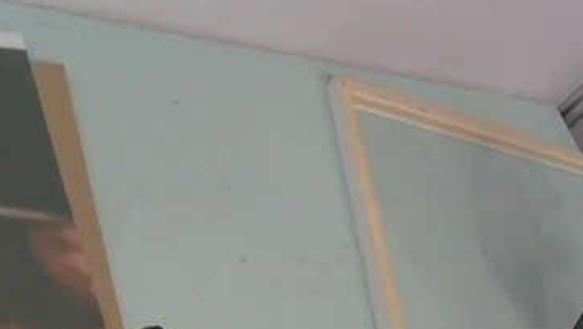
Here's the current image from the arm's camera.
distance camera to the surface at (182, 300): 52 cm
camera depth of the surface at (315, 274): 59 cm
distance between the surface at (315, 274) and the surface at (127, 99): 22 cm
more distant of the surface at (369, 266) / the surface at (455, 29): the surface at (455, 29)
